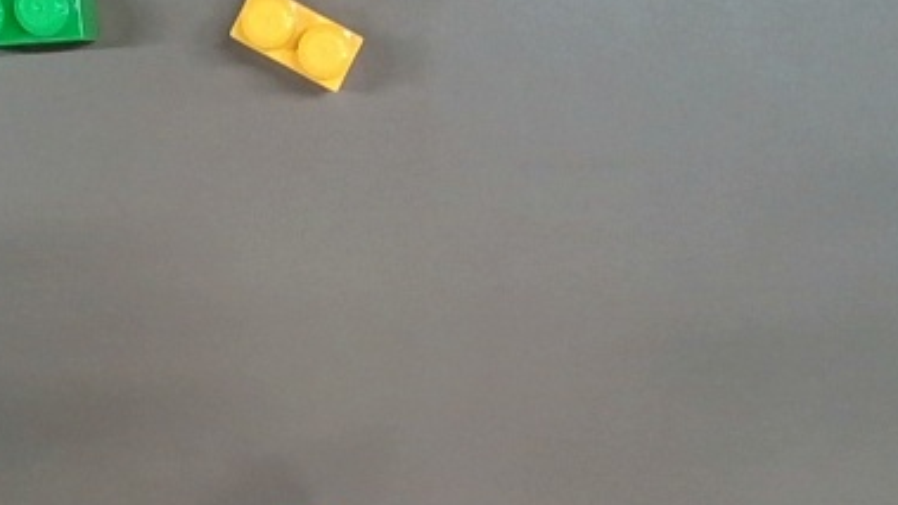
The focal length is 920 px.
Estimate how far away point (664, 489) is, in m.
0.58
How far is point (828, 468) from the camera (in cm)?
57.9
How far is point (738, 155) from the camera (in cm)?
52.7
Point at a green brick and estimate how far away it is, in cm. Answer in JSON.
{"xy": [31, 10], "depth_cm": 44.7}
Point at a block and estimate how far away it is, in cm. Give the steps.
Location: (285, 29)
Endpoints: (243, 8), (350, 65)
Size in the image = sqrt((350 - 243)**2 + (65 - 8)**2) = 121 px
Physical size ~ 6.0 cm
Depth = focal length * physical size / size in the image = 920 * 6.0 / 121 = 45.6 cm
